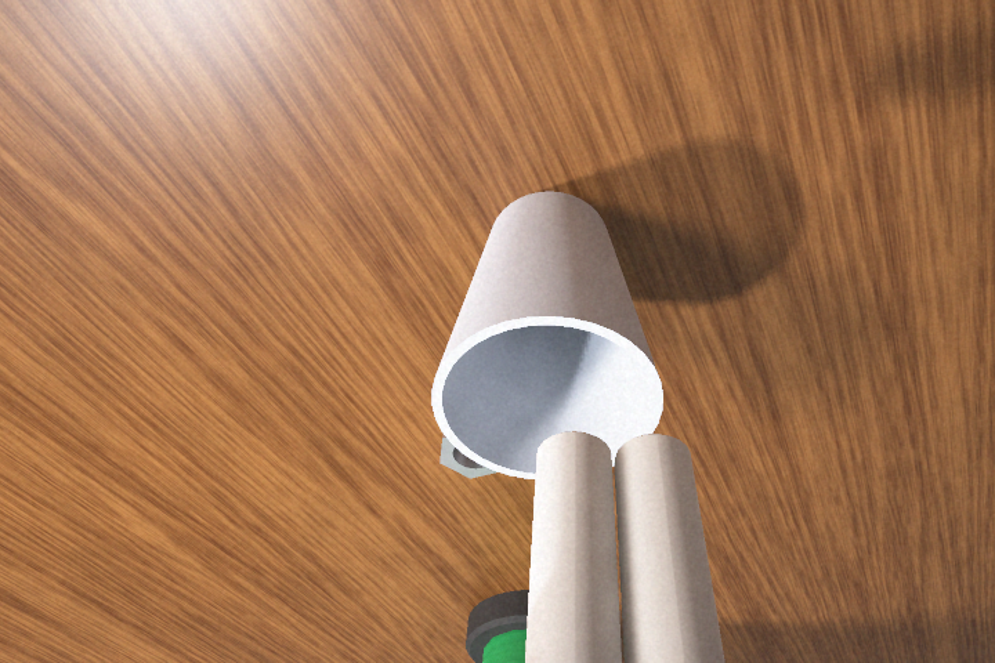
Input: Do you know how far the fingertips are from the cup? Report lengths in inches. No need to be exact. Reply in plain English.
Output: I estimate 5 inches.
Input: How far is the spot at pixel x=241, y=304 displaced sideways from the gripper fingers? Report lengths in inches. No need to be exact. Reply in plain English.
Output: Something like 6 inches left.
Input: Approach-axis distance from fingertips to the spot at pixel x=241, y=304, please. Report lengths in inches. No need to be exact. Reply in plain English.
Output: 6 inches along the approach axis.
